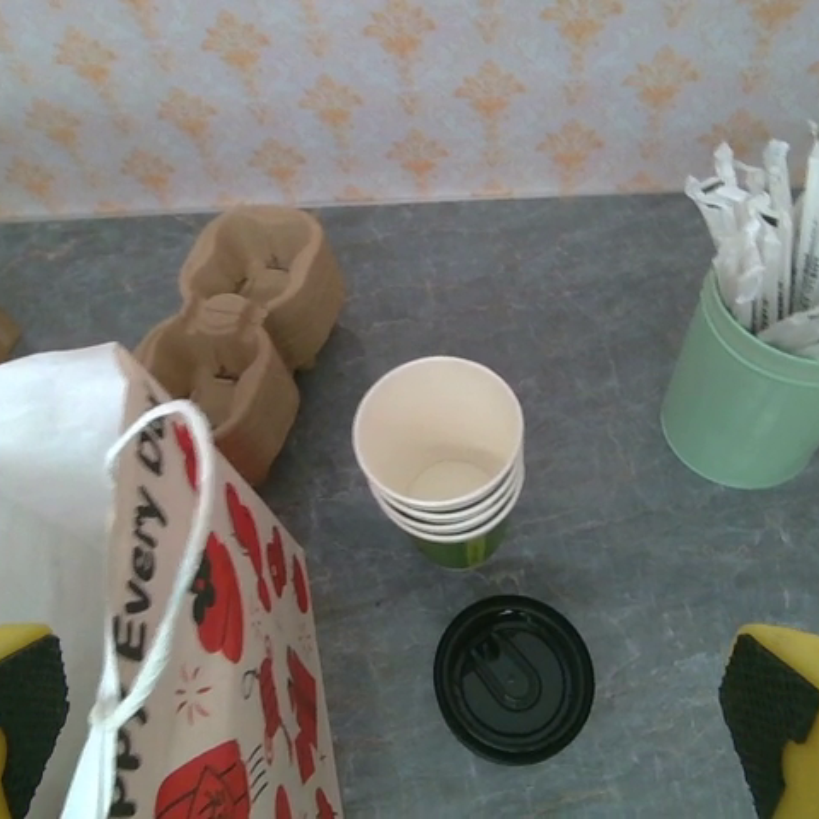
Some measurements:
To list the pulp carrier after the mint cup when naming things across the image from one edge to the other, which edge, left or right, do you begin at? right
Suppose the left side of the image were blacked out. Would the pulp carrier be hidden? yes
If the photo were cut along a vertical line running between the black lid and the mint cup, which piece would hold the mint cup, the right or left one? right
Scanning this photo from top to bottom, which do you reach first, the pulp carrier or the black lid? the pulp carrier
